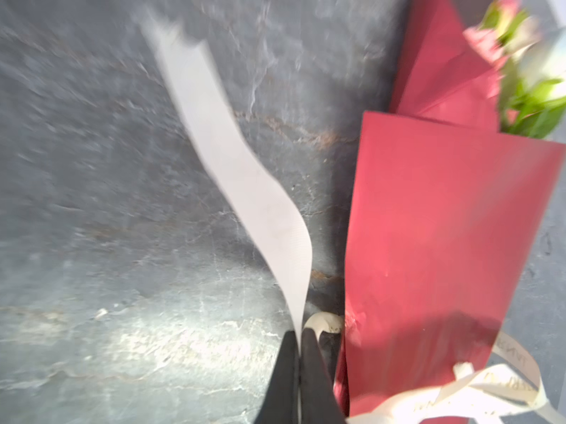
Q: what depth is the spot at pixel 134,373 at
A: The depth is 14.1cm.
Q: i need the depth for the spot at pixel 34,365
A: 12.3cm or so.
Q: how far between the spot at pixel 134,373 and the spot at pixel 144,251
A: They're about 6.5cm apart.
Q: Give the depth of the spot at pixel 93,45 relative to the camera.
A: 12.3cm or so.
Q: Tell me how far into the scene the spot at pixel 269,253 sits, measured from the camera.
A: About 16.9cm from the camera.
